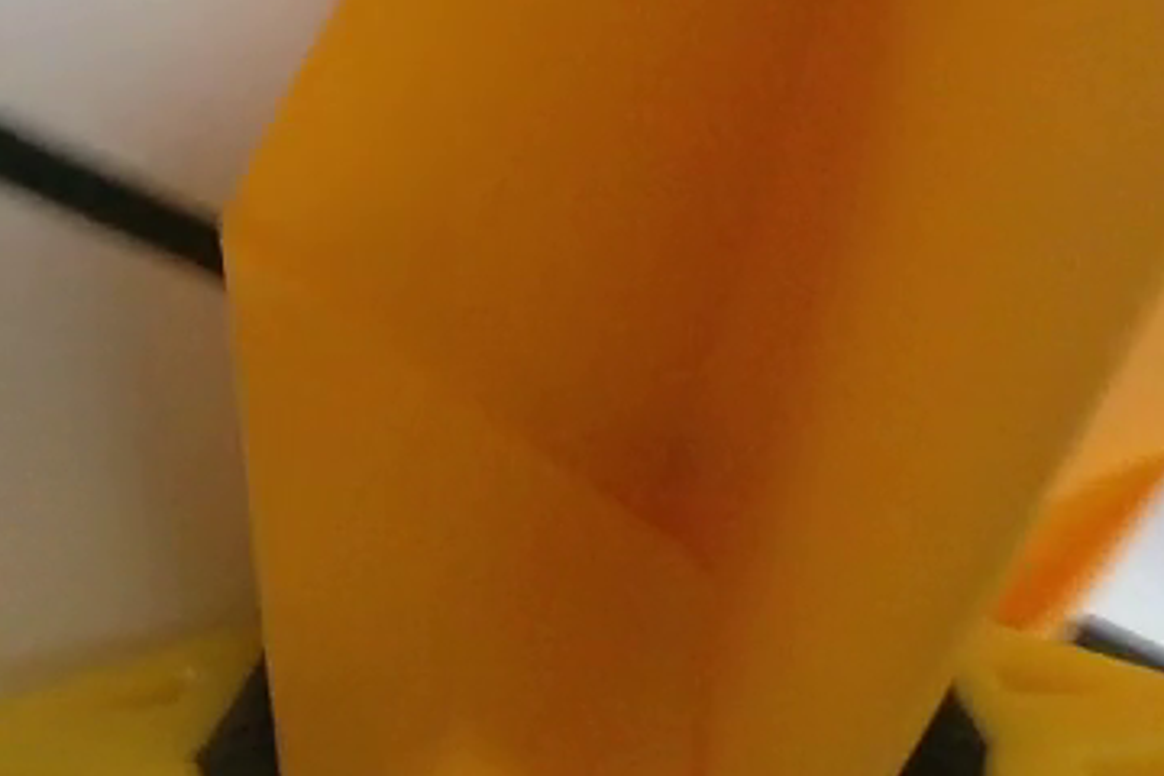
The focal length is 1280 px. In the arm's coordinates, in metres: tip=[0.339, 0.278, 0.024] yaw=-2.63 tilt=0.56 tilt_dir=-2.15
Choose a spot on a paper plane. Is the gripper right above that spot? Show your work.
Paper plane: pixel (819, 72)
Spot straight below the gripper: (561, 660)
Offset right in the picture ≈ 0.021 m
Offset up in the picture ≈ 0.043 m
Picture right, in the arm's axes = (cos(yaw), sin(yaw)) = (cos(-2.63), sin(-2.63)) = (-0.872, -0.490)
Picture up, in the arm's axes = (-sin(yaw), cos(yaw)) = (0.490, -0.872)
Move = offset right × picture right + offset up × picture up = 0.021 × (-0.872, -0.490) + 0.043 × (0.490, -0.872) = (0.003, -0.048) m
New position = tip + move = (0.339, 0.278) + (0.003, -0.048) = (0.342, 0.230) m
Length of the move = √(0.003² + (-0.048)²) = 0.048 m
Lined up (within 0.02 m)? 0.048 ≥ 0.02, so no
